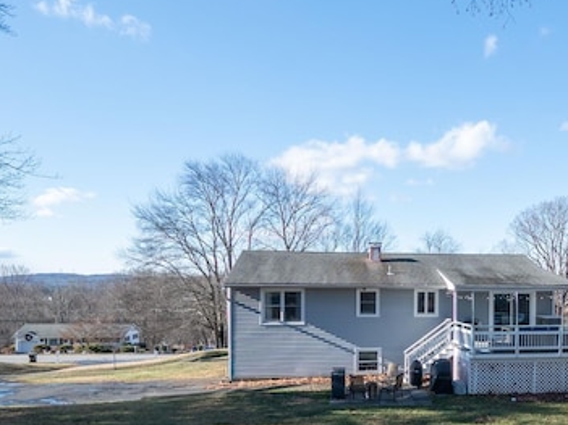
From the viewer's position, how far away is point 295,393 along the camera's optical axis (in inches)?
590

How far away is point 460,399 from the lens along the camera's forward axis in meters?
13.6

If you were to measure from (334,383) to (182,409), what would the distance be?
3895mm

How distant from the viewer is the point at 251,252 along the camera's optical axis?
2138 cm

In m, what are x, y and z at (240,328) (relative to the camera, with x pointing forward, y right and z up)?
(18.90, -1.45, -4.19)

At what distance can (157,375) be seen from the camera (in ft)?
76.4

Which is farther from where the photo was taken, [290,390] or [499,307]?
[499,307]

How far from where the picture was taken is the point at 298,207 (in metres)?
41.9

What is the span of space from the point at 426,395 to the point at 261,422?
18.1ft

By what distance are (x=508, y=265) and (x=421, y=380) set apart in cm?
700

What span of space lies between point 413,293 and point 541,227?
30.2 m

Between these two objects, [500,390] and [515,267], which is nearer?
[500,390]

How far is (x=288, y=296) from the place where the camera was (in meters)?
19.1

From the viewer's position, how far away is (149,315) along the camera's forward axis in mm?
48945

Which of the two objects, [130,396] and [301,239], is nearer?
[130,396]

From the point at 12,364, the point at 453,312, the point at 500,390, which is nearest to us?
the point at 500,390

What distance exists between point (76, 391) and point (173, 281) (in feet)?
71.1

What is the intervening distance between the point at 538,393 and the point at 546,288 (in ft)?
14.3

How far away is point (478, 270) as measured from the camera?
19.2 m

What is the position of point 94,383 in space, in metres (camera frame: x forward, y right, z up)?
(20.77, -6.92, -6.49)

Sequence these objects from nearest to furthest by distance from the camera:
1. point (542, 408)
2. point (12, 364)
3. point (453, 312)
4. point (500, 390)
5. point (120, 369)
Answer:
point (542, 408) → point (500, 390) → point (453, 312) → point (120, 369) → point (12, 364)

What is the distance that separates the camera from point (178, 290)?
39.6 m

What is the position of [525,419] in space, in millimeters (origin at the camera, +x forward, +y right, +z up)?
(10551, 5324, -4596)
